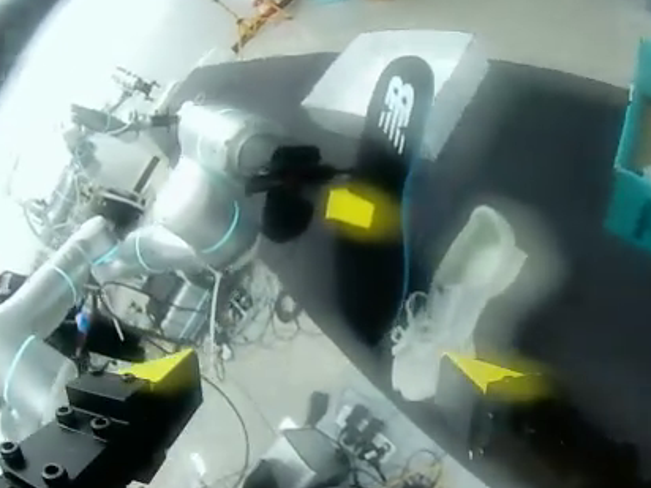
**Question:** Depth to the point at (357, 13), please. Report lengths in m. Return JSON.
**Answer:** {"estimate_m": 2.769}

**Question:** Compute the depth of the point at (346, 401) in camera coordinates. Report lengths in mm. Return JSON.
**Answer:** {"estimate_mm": 1198}

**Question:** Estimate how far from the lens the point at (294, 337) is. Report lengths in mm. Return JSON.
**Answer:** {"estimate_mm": 1656}

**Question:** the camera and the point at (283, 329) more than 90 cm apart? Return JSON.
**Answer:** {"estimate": true}

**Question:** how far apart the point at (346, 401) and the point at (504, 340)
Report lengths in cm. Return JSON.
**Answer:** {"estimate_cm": 93.5}

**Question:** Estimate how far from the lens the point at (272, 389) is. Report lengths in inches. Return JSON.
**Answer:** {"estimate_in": 63.2}

